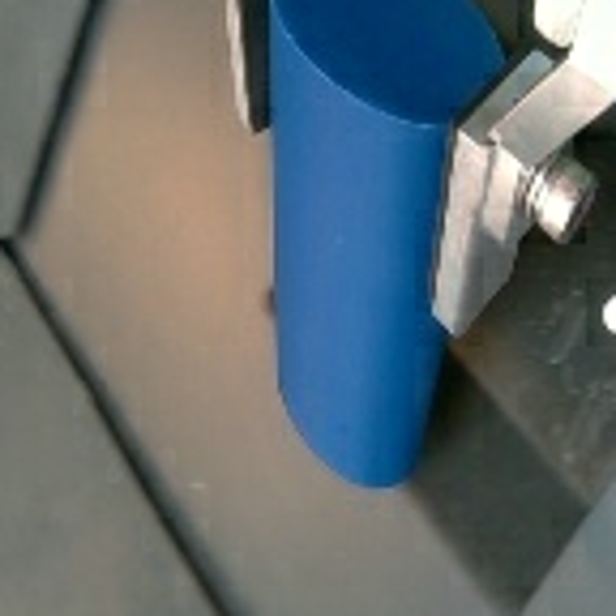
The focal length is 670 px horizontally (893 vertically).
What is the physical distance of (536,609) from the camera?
23.5cm

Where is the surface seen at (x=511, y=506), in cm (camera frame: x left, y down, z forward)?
(-6.7, 4.9, 21.7)

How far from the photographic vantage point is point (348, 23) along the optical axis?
0.439 ft

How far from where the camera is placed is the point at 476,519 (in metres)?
0.215

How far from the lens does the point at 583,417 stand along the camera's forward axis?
0.216 m

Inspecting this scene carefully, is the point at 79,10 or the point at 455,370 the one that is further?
the point at 79,10

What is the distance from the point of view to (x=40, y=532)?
1.085 ft

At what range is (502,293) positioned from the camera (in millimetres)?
229

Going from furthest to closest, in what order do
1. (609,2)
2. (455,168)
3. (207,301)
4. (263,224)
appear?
(207,301), (263,224), (455,168), (609,2)

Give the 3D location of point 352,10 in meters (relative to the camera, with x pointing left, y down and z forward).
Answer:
(-0.009, -0.046, 0.136)

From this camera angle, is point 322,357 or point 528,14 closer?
point 322,357

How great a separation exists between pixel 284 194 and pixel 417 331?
40 mm

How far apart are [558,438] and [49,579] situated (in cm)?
23.9

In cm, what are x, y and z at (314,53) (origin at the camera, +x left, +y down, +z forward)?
(-0.1, -3.7, 12.8)

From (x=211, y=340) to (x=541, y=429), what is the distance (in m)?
0.156

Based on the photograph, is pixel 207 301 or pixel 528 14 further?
pixel 207 301

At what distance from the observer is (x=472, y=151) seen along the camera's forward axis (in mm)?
114

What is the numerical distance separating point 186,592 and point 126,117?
17.7cm

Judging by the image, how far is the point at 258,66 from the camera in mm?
157

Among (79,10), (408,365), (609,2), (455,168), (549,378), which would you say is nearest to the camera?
(609,2)

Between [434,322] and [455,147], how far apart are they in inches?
1.92

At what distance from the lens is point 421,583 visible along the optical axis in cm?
26.0

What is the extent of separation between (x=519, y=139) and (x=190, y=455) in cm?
25.0
